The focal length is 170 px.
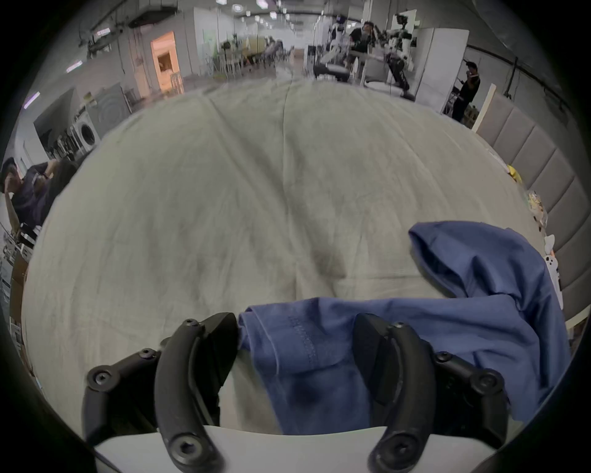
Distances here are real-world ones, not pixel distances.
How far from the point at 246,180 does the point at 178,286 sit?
0.369 feet

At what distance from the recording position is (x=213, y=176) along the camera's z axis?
16.5cm

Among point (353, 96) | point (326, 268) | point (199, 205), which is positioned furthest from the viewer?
point (353, 96)

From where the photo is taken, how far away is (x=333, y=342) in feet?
0.322

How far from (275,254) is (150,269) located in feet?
0.352

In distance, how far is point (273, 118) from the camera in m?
0.246

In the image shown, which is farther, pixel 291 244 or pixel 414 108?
pixel 414 108

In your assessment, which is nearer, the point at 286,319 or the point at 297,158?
the point at 286,319

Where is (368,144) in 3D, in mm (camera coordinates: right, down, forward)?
(104, -133, 215)

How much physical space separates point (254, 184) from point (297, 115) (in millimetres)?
194

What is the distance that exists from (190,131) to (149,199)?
0.165m

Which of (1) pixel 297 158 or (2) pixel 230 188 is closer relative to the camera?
(2) pixel 230 188

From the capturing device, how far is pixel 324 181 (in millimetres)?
165

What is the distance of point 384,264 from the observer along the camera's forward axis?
4.80 inches

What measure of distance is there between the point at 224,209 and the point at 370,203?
0.434 feet

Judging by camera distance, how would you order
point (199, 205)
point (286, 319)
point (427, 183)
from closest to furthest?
point (286, 319) < point (199, 205) < point (427, 183)

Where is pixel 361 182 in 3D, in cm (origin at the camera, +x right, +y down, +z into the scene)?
(6.8, -5.7, 16.8)

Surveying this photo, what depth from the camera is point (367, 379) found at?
0.233ft

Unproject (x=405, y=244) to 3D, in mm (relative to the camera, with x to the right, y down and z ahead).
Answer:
(95, 6, 132)

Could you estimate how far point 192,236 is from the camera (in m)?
0.128

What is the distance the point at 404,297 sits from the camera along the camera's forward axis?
0.108 m

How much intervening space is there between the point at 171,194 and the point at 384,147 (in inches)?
11.24

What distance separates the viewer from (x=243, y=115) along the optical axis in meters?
0.256
